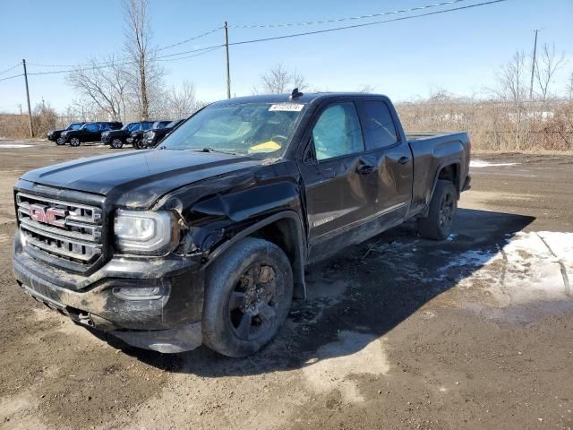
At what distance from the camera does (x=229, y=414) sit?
272cm

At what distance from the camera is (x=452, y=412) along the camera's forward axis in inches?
106

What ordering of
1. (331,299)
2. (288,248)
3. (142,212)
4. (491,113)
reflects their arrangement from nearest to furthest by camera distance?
1. (142,212)
2. (288,248)
3. (331,299)
4. (491,113)

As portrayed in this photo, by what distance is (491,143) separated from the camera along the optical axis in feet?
70.6

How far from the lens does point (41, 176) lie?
128 inches

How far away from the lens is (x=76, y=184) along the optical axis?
2.92 metres

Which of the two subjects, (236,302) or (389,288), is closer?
(236,302)

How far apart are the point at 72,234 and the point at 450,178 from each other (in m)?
5.20

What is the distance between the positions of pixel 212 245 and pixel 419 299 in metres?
2.35

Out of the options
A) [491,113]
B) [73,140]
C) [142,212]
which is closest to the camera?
[142,212]

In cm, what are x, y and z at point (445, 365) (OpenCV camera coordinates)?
(109, 104, 321)

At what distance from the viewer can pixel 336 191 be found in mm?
3926

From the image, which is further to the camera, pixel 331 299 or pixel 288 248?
pixel 331 299

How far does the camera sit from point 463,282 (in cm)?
477

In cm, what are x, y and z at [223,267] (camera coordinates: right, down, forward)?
(-40, 33, 295)

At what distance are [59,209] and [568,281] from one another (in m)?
4.68

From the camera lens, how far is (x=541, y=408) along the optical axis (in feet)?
8.92

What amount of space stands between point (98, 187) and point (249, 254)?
1.03m

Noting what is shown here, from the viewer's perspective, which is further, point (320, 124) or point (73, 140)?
point (73, 140)

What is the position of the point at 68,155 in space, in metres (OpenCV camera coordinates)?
(-10.94, -2.99, 23.45)

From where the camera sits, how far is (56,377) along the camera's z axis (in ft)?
10.2

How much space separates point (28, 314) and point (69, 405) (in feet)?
5.28

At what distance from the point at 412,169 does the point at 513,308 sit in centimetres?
180
